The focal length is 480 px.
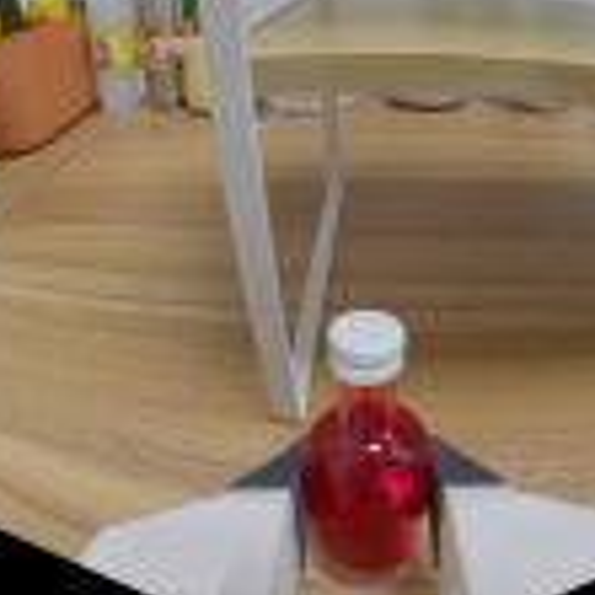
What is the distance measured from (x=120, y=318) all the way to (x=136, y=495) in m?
0.12

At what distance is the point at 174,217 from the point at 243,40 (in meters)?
0.27

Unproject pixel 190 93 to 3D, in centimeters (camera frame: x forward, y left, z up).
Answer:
(50.8, 13.3, 23.5)

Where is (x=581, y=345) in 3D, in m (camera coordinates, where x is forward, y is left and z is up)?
(0.217, -0.149, -0.031)

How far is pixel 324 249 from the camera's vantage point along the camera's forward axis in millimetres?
299

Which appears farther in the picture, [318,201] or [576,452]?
[318,201]

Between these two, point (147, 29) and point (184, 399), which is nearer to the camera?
point (184, 399)

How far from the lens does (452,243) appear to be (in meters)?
0.30

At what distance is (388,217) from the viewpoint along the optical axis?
1.077ft

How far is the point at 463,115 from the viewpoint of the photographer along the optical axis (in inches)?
18.57

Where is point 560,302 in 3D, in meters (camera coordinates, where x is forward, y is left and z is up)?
(0.243, -0.151, -0.008)

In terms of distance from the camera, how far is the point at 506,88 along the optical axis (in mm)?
97

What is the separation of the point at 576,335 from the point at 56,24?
0.61 m

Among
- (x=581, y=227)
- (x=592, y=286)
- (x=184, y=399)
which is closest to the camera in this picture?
(x=184, y=399)

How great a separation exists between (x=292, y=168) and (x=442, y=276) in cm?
18.3

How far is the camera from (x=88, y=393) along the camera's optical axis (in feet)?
0.75

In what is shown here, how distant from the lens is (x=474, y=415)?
200mm

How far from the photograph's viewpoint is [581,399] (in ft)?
0.64

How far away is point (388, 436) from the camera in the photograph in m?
0.11

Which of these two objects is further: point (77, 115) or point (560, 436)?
point (77, 115)

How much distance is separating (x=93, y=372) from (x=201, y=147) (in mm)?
285

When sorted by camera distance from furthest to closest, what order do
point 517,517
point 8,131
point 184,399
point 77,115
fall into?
1. point 77,115
2. point 8,131
3. point 184,399
4. point 517,517

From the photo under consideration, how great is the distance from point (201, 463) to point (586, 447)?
17.0 centimetres
